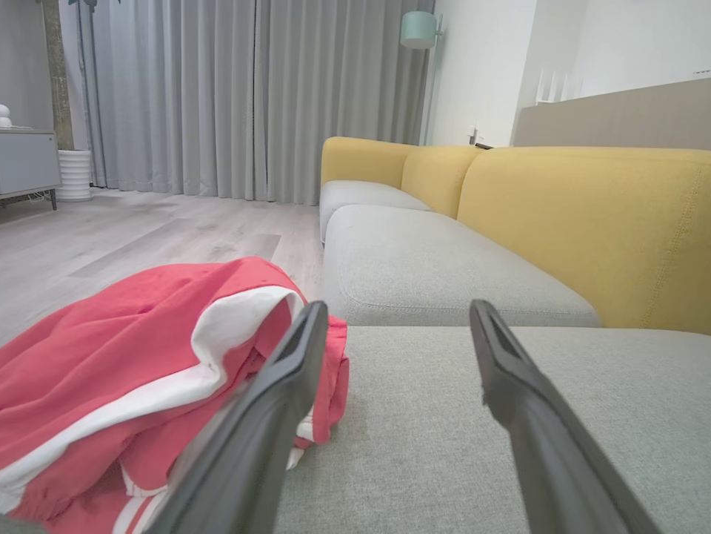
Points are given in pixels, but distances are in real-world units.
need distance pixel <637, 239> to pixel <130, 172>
385 centimeters

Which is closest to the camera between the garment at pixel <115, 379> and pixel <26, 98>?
The garment at pixel <115, 379>

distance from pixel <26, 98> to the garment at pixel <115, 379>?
340 centimeters

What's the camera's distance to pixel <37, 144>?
229 centimeters

